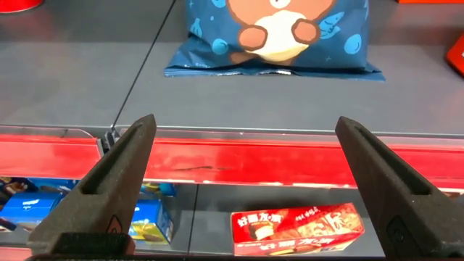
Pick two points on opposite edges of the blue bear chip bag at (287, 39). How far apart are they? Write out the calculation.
True size ≈ 16.8 cm
Edge pixels: (188, 39), (367, 39)
Apparent size = 367 − 188 = 179 px
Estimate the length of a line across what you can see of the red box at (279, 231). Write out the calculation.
True size ≈ 24.8 cm
Edge pixels: (232, 236), (362, 225)
Apparent size = √((362 − 232)² + (236 − 225)²) = 130 px
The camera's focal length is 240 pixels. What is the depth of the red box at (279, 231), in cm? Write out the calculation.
Depth = focal length × true size ÷ apparent size = 240 × 24.8 ÷ 130 = 45.8 cm
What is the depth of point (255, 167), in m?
0.199
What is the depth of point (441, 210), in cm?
7.0
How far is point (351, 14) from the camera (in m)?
0.191
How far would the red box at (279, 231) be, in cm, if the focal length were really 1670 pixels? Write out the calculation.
Depth = focal length × true size ÷ apparent size = 1670 × 24.8 ÷ 130 = 318.6 cm
